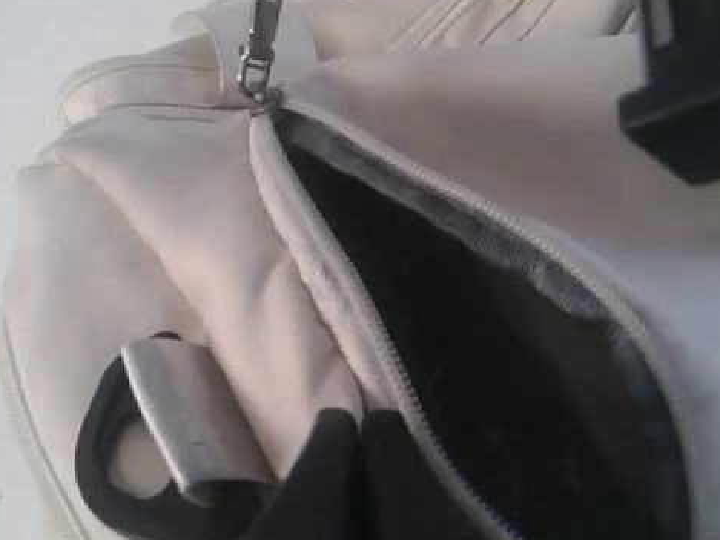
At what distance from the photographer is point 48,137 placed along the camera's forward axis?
38.5 cm

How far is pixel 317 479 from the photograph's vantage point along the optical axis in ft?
0.304

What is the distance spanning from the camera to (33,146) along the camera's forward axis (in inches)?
15.07

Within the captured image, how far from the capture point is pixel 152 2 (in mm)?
420

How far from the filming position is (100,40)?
410 millimetres

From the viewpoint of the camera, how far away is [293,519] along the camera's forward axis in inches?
3.31

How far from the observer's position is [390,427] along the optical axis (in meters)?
0.108

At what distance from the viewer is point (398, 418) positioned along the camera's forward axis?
0.111 metres

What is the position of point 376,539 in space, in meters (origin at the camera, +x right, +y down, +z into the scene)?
(0.002, 0.030, 0.084)

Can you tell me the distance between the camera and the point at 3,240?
362 mm
